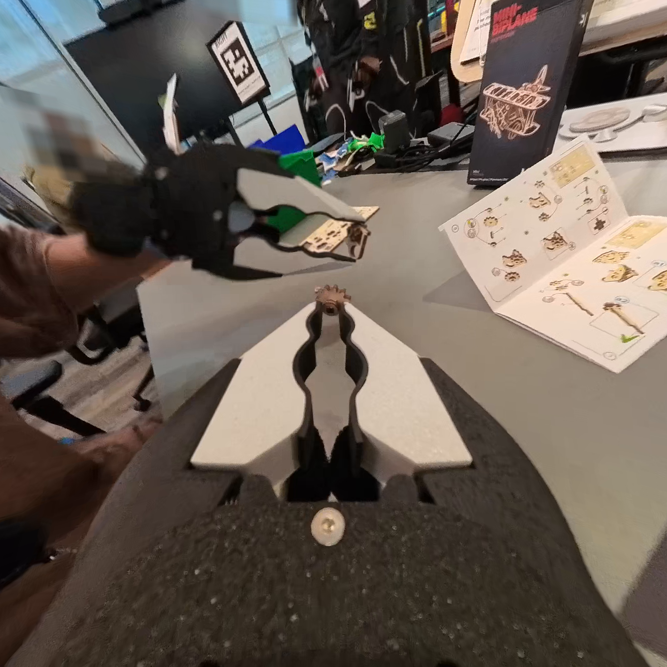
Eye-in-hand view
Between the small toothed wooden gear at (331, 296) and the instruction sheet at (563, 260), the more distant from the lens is the instruction sheet.
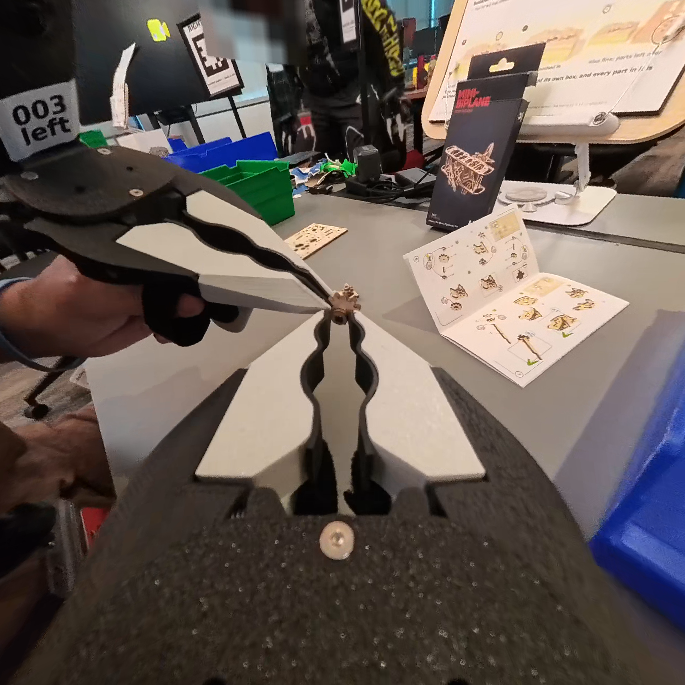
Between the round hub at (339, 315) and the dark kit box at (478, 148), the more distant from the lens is the dark kit box.
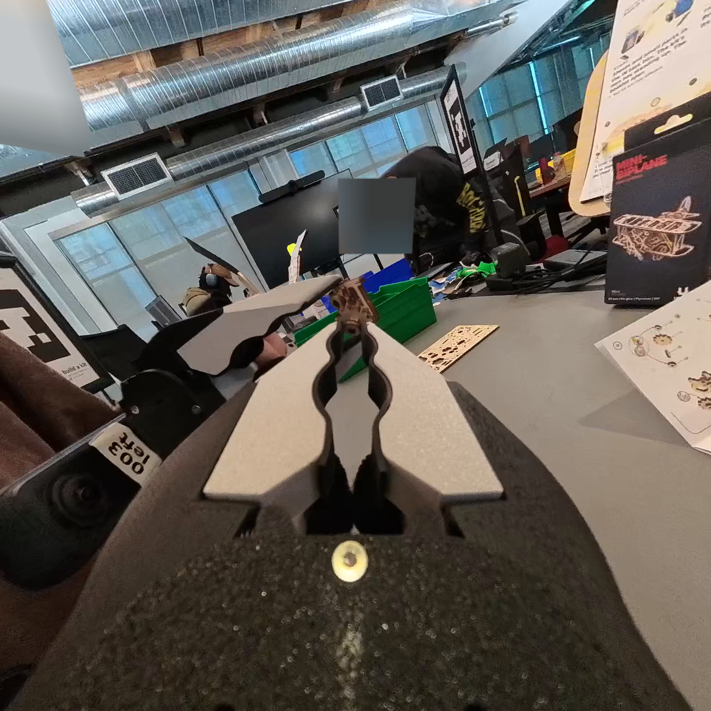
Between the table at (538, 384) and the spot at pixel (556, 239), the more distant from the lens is the spot at pixel (556, 239).
